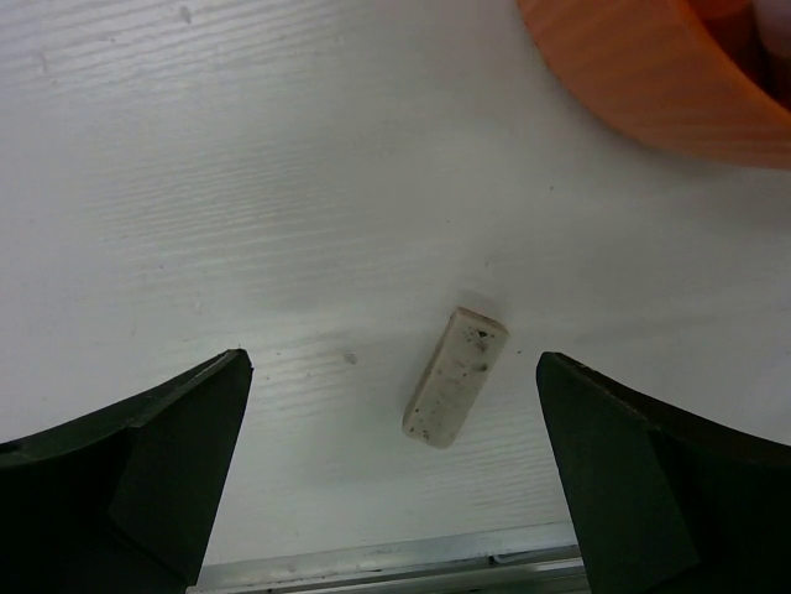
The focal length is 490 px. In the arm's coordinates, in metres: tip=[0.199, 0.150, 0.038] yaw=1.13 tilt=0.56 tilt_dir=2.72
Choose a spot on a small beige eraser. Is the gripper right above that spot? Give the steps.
Small beige eraser: pixel (454, 375)
Going straight down, the gripper lands at: (394, 323)
Gap right in the image ≈ 0.022 m
Gap up in the image ≈ -0.015 m
Image right, in the arm's axes = (cos(yaw), sin(yaw)) = (cos(1.13), sin(1.13)) = (0.427, 0.904)
Image up, in the arm's axes = (-sin(yaw), cos(yaw)) = (-0.904, 0.427)
Move = gap right · image right + gap up · image up = 0.022 · (0.427, 0.904) + (-0.015) · (-0.904, 0.427) = (0.023, 0.013) m
New position = tip + move = (0.199, 0.150) + (0.023, 0.013) = (0.222, 0.163) m
Distance to move = √(0.023² + 0.013²) = 0.026 m
Lined up (within 0.02 m)? 0.026 ≥ 0.02, so no
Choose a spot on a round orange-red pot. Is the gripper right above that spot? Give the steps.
Round orange-red pot: pixel (656, 74)
Going straight down, the gripper lands at: (394, 323)
Gap right in the image ≈ 0.055 m
Gap up in the image ≈ 0.077 m
Image right, in the arm's axes = (cos(yaw), sin(yaw)) = (cos(1.13), sin(1.13)) = (0.427, 0.904)
Image up, in the arm's axes = (-sin(yaw), cos(yaw)) = (-0.904, 0.427)
Move = gap right · image right + gap up · image up = 0.055 · (0.427, 0.904) + 0.077 · (-0.904, 0.427) = (-0.046, 0.083) m
New position = tip + move = (0.199, 0.150) + (-0.046, 0.083) = (0.153, 0.233) m
Distance to move = √((-0.046)² + 0.083²) = 0.095 m
Lined up (within 0.02 m)? 0.095 ≥ 0.02, so no
